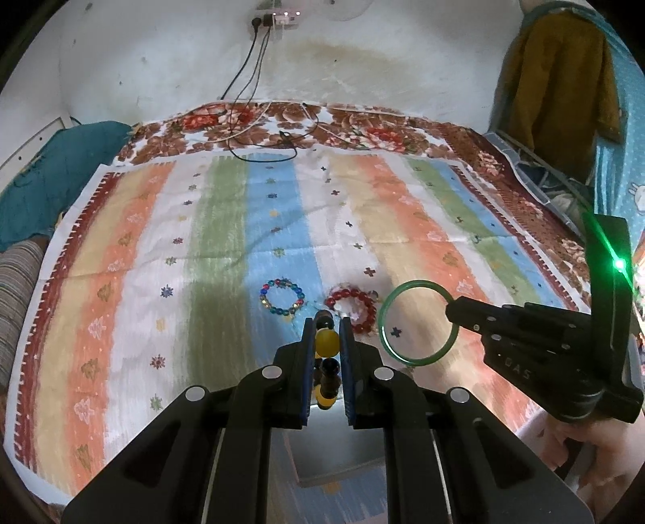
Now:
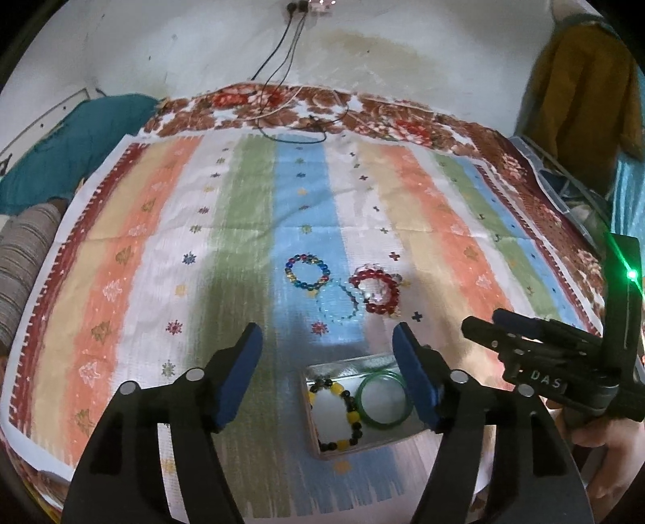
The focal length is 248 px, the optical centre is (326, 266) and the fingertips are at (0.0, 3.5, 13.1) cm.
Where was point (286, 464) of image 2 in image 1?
[277, 490]
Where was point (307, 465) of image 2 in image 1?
[297, 490]
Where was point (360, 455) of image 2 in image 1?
[349, 477]
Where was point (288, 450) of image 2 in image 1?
[277, 477]
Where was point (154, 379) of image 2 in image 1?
[143, 413]
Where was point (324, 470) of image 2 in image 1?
[314, 494]
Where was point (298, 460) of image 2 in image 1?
[288, 486]
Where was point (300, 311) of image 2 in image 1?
[277, 338]
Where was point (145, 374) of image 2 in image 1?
[135, 409]
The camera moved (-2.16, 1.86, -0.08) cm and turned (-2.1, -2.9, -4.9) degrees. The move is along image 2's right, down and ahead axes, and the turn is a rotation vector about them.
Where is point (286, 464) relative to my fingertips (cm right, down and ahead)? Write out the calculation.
Same point in image 1: (277, 490)
Lens distortion: too large to triangulate
Depth ≈ 19.3 cm
Right of the camera ≈ -4.1 cm
Down from the camera ≈ 20.5 cm
Offset = (right, down, depth) - fingertips = (-4.1, 20.5, 19.3) - (0.0, 3.5, 13.1) = (-4.1, 17.0, 6.2) cm
Is that point where the fingertips would close? no
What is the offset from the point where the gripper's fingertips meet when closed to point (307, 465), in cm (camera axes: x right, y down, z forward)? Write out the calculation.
Same point in image 1: (297, 490)
Lens distortion: too large to triangulate
Depth ≈ 19.5 cm
Right of the camera ≈ -2.0 cm
Down from the camera ≈ 20.7 cm
Offset = (right, down, depth) - fingertips = (-2.0, 20.7, 19.5) - (0.0, 3.5, 13.1) = (-2.0, 17.2, 6.4) cm
Is that point where the fingertips would close? no
